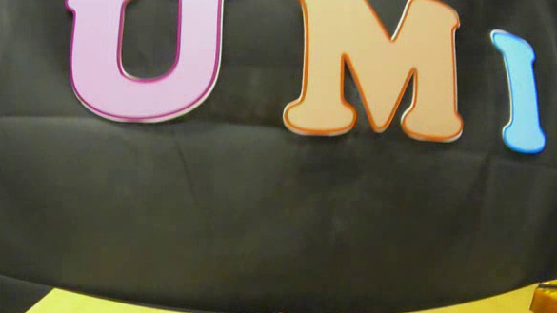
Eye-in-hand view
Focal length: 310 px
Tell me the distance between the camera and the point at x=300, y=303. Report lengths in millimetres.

Close to 437 millimetres.

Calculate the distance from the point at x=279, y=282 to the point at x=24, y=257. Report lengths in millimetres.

roughly 443 millimetres

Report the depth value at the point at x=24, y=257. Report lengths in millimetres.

I'd estimate 351 millimetres.

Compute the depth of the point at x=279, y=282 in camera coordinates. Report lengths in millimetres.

Depth: 428 millimetres.

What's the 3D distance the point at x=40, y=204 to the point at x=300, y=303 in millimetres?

Close to 466 millimetres.

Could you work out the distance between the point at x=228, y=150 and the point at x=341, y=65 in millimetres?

Roughly 218 millimetres in a straight line.

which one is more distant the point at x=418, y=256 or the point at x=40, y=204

The farther one is the point at x=418, y=256.

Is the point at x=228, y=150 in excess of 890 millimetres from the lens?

no

